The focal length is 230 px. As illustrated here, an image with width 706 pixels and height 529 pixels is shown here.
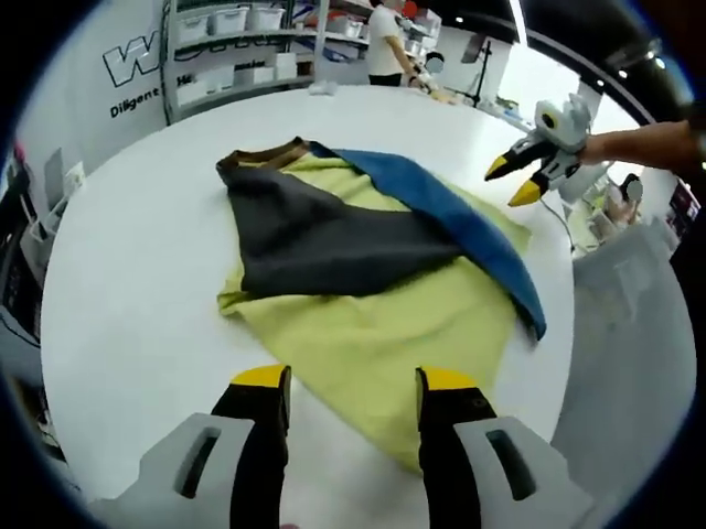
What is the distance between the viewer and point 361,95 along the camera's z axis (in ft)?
2.787

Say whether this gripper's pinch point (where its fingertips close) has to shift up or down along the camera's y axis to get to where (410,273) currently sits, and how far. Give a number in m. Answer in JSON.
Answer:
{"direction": "up", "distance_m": 0.042}

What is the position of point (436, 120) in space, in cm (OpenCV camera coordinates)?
(27.4, -49.8, 67.3)

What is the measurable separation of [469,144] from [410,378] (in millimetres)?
628

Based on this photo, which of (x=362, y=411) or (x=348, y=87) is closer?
(x=362, y=411)

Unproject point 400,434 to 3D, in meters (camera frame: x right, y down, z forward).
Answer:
(0.029, 0.112, 0.122)

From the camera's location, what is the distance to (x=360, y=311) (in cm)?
17.9

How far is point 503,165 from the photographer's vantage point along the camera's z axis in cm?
26.7

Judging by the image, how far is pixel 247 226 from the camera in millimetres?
208

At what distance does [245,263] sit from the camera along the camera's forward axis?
182mm

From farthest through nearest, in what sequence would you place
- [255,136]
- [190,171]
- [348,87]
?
[348,87], [255,136], [190,171]

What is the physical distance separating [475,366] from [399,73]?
6.267 feet

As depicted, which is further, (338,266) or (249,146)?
(249,146)

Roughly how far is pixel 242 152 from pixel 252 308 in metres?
0.230

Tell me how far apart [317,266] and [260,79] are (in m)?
2.390

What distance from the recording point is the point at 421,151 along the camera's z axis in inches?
16.80

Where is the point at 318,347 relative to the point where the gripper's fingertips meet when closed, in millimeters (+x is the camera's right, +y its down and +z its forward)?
(-25, 9, 32)

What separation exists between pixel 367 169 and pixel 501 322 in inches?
9.88

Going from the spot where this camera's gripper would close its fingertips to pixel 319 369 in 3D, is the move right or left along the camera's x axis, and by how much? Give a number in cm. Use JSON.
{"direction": "left", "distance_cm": 2.3}

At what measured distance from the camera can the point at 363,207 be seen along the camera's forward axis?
0.857 ft

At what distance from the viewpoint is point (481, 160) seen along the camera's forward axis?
0.467 meters

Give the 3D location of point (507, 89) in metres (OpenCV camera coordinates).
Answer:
(3.192, -3.691, 3.132)

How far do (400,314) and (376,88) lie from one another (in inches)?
56.26

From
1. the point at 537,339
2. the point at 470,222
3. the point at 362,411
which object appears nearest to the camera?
the point at 362,411

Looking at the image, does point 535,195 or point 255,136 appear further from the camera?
point 255,136

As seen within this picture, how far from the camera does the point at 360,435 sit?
120 mm

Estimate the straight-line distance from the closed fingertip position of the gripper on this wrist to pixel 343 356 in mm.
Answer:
34
